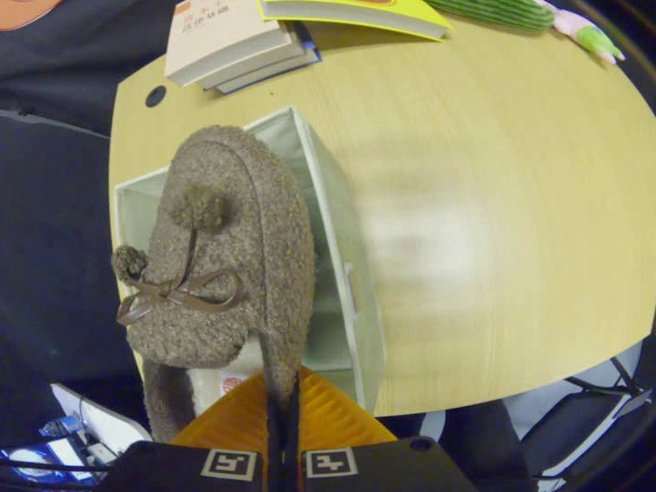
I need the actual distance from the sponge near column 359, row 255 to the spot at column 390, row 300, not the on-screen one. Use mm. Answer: I can't see the sponge here.
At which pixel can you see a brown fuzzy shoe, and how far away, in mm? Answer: column 226, row 256, 113mm
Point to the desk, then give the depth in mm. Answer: column 506, row 194, 300mm
